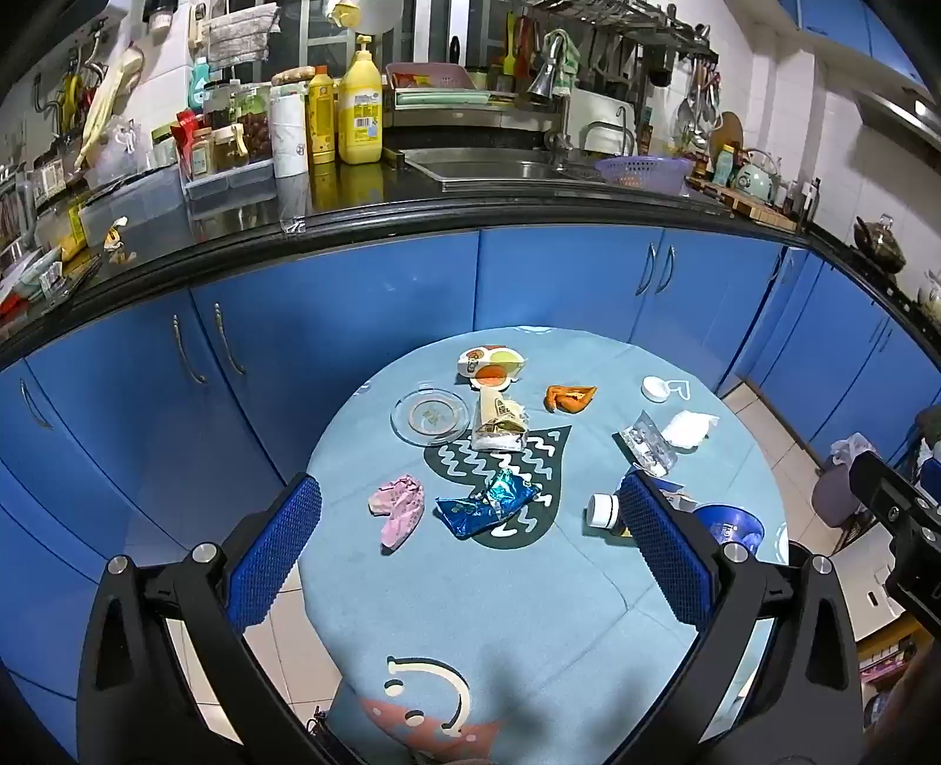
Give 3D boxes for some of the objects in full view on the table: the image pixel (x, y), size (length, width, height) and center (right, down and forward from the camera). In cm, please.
pink cloth: [401, 499], [5.6, 4.9, 2.8], [-6.0, 11.2, 29.7] cm
blue foil wrapper: [507, 492], [8.3, 4.3, 1.7], [1.6, 10.9, 31.4] cm

